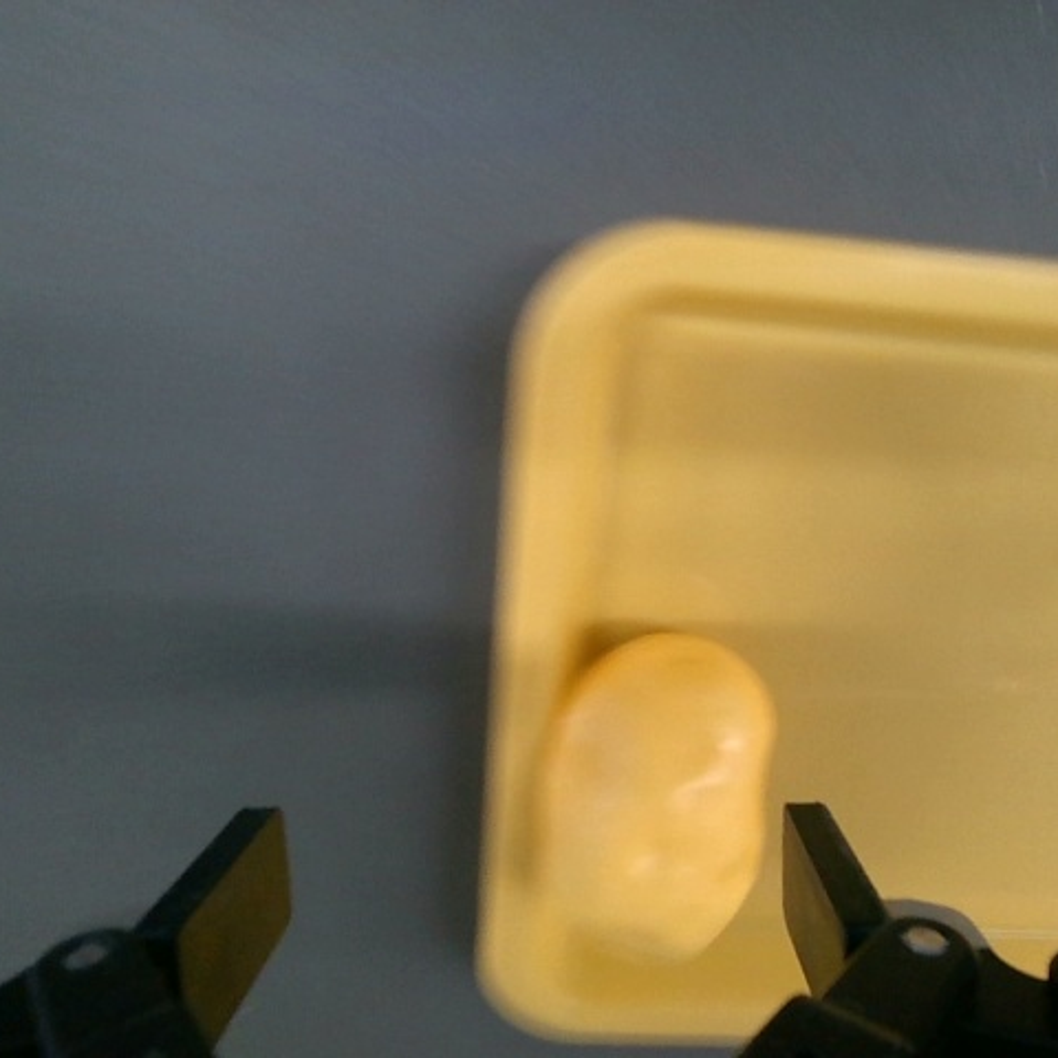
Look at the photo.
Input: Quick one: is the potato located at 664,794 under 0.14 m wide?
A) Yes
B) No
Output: A
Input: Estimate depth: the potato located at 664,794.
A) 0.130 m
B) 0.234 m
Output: B
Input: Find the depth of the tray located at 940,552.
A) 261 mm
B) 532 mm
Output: A
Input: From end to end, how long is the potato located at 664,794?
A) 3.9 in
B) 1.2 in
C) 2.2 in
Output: A
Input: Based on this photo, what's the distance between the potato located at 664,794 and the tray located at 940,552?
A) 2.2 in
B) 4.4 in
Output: B
